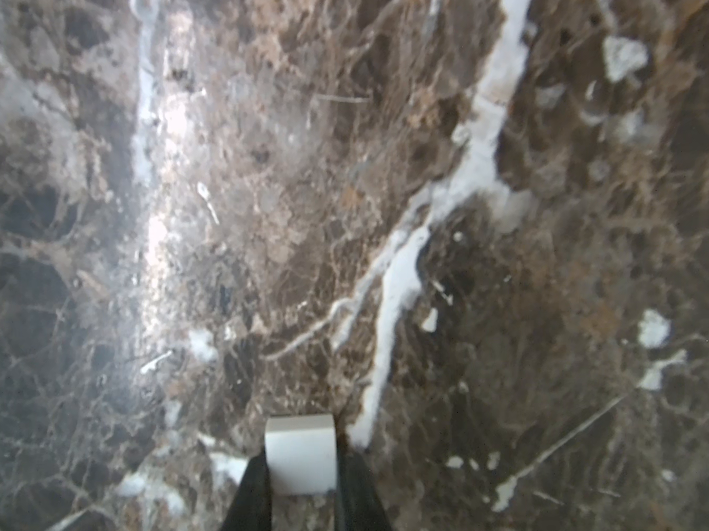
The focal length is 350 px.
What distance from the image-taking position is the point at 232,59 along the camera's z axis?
80 millimetres

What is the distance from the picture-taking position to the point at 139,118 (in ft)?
0.259

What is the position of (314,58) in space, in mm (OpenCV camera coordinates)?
(-10, -45, 83)

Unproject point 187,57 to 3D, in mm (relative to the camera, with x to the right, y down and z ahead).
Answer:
(-39, -45, 79)

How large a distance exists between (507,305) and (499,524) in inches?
2.38

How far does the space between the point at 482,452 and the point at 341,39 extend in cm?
10.6

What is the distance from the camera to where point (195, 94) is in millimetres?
80

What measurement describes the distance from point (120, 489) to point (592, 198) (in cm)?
14.4

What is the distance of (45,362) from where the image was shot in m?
0.083

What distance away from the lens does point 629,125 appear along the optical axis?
0.095 meters

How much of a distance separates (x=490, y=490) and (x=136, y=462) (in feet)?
0.326

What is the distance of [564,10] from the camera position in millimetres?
89

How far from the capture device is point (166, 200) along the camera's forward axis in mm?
82

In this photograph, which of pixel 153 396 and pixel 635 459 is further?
pixel 635 459

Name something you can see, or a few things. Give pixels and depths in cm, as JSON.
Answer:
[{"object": "cap", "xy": [300, 453], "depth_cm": 9.0}]

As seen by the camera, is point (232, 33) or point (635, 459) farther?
point (635, 459)

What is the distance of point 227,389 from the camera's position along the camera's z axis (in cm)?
9.1
